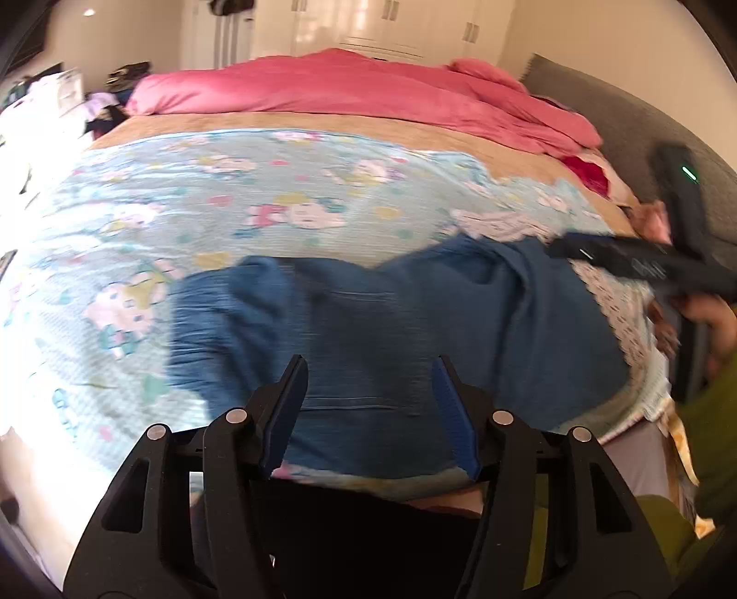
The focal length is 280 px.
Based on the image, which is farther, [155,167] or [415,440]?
[155,167]

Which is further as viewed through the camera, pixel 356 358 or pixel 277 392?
pixel 356 358

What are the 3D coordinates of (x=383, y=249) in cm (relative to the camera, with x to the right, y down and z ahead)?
(1.8, -5.1, 31.6)

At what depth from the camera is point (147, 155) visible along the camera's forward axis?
386 millimetres

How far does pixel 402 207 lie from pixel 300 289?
0.756ft

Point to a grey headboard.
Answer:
(645,138)

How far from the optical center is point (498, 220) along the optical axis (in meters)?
0.418

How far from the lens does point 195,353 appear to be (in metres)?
0.166

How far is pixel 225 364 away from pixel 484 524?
17.2 centimetres

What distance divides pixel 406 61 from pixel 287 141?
7.979 feet

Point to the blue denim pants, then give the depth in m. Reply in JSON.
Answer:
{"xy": [392, 332], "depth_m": 0.224}

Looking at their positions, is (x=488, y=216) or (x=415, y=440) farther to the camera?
(x=488, y=216)

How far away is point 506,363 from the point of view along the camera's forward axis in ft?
0.771

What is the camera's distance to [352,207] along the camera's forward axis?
36.2 centimetres

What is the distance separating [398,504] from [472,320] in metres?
0.170

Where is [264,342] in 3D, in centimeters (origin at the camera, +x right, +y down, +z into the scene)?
(-6.9, 3.2, 18.0)

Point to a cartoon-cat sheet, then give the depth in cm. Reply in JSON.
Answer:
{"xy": [230, 207], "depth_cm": 31.8}

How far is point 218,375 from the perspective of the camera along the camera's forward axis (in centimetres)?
16.2

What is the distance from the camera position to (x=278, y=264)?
0.692 ft

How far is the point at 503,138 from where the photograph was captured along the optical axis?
834mm

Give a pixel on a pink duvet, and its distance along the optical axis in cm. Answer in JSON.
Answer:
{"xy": [368, 92], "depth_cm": 65.5}
